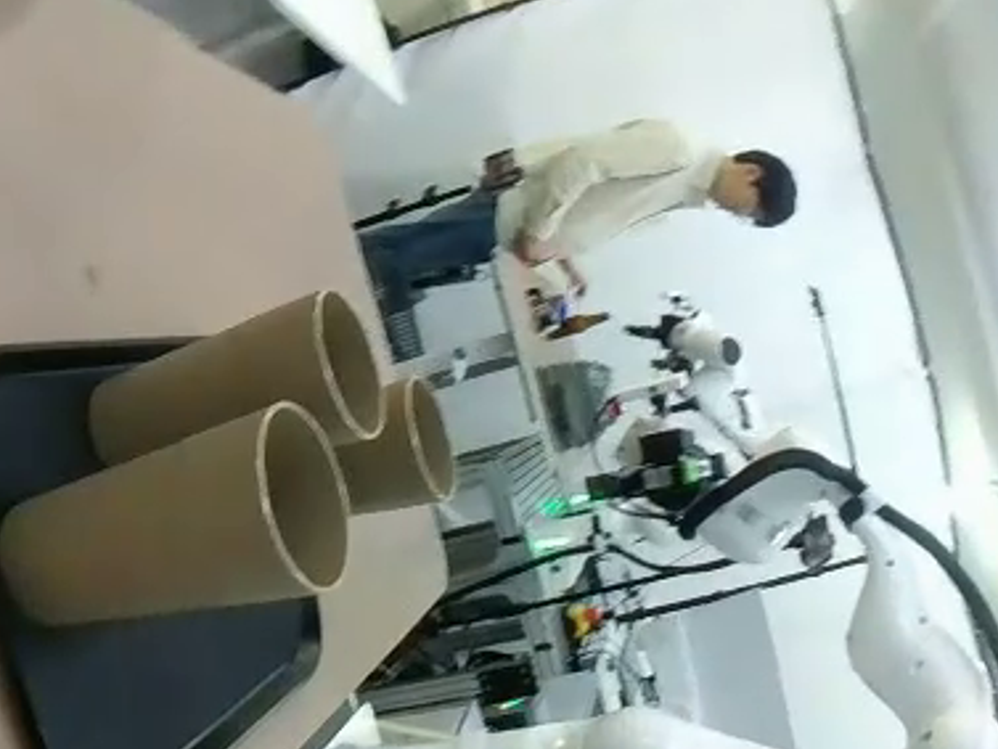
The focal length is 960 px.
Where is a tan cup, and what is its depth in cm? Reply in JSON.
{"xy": [231, 514], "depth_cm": 37.7}
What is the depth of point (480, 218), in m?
2.350
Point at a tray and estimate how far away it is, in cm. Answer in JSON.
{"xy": [131, 705], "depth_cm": 52.2}
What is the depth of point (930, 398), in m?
3.128
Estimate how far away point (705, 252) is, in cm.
315.2
